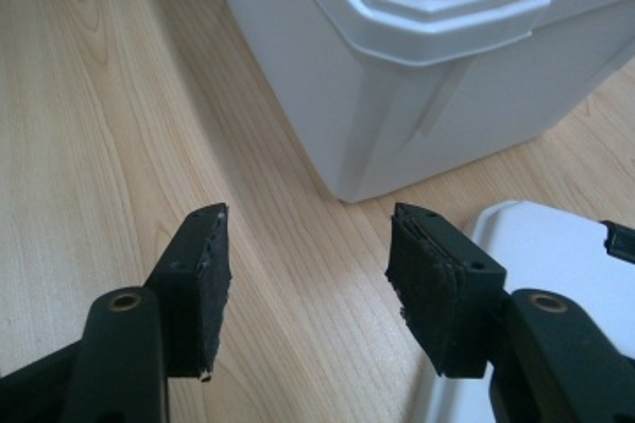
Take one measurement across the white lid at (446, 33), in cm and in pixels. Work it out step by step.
Physical size ≈ 5.4 cm
Endpoints: (341, 33), (530, 33)
Size in the image = 530 − 341 = 189 px
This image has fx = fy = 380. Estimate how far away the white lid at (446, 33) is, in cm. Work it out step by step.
Distance = focal length × physical size ÷ size in the image = 380 × 5.4 ÷ 189 = 10.9 cm
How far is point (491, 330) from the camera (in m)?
0.072
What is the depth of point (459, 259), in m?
0.074
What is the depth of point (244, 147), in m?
0.242
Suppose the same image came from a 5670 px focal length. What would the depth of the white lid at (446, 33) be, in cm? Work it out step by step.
Distance = focal length × physical size ÷ size in the image = 5670 × 5.4 ÷ 189 = 162.0 cm
